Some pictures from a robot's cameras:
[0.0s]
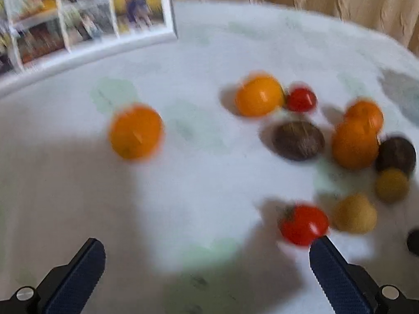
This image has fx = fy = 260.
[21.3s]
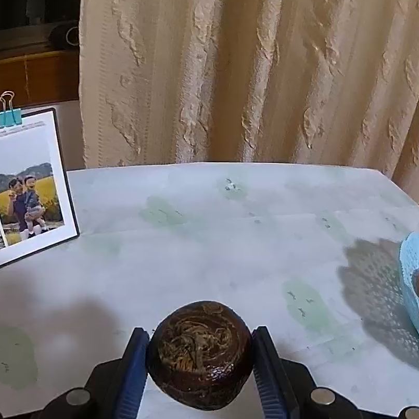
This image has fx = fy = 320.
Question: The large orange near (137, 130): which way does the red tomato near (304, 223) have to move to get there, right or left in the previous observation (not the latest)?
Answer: left

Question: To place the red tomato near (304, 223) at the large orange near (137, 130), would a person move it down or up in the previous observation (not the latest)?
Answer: up

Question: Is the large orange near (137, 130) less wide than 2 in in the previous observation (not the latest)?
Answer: yes

